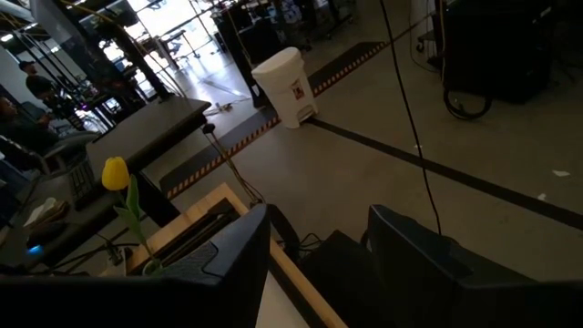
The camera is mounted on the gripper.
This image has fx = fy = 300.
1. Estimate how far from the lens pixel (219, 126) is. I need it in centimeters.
About 350.6 centimeters.
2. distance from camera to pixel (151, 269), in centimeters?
About 69.6 centimeters.
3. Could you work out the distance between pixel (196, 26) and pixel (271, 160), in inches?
About 125.8 inches.
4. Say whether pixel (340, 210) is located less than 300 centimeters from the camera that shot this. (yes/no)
Yes.
